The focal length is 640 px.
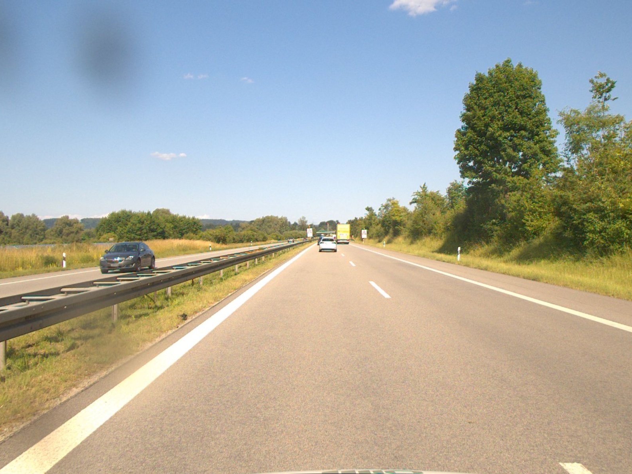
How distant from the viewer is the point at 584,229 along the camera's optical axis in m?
29.6

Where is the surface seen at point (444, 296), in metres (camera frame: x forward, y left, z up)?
(16.33, -3.32, -1.47)

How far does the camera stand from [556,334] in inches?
393

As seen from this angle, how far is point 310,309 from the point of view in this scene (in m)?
13.3

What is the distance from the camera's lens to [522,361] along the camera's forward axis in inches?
309

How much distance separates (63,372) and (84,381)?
1.66 ft

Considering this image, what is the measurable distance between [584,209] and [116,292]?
23.8 metres

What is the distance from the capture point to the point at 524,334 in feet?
32.9

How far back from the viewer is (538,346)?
8893 millimetres

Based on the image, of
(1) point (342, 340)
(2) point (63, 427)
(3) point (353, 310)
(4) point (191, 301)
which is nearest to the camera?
(2) point (63, 427)

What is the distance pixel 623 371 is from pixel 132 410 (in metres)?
5.41

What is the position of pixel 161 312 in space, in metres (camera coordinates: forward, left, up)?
(12.13, 2.90, -1.35)

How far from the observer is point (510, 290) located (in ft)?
59.3

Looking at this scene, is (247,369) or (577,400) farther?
(247,369)

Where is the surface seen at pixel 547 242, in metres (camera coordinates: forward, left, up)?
(34.83, -12.79, -0.27)

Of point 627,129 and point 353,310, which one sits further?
point 627,129

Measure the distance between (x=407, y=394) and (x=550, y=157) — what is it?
4328 centimetres

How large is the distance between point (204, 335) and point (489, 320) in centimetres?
525

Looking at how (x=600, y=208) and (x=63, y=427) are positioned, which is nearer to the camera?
(x=63, y=427)

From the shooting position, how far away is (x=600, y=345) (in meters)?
8.95

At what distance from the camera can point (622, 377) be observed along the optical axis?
6.94 m

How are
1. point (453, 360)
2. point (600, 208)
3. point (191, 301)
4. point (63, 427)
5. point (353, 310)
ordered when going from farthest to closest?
point (600, 208) > point (191, 301) > point (353, 310) > point (453, 360) > point (63, 427)

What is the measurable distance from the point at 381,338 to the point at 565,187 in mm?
23898
